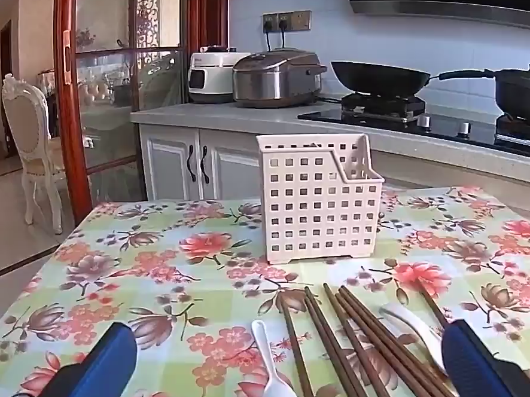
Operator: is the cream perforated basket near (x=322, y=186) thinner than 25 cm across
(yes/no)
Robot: yes
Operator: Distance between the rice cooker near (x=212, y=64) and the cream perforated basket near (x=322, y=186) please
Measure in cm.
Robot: 119.8 cm
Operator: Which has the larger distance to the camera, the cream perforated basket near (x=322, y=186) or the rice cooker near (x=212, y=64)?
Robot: the rice cooker
